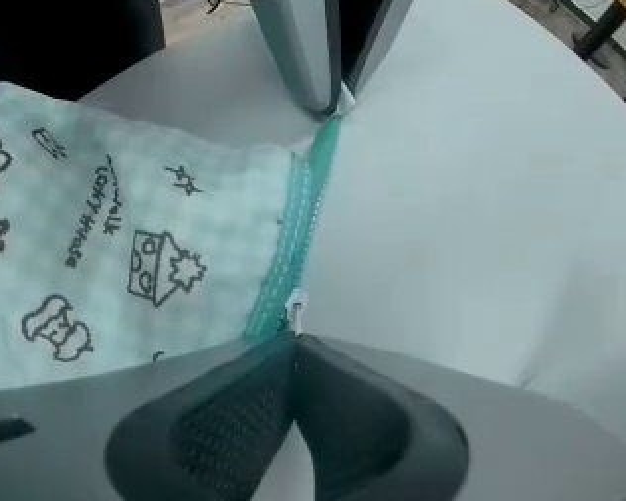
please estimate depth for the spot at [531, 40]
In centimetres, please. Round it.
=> 22 centimetres
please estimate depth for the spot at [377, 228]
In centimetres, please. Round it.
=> 14 centimetres
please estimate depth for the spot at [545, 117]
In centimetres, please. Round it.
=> 18 centimetres
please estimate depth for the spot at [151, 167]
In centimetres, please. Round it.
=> 10 centimetres
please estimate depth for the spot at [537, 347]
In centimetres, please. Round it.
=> 14 centimetres
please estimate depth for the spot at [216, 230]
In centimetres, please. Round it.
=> 10 centimetres
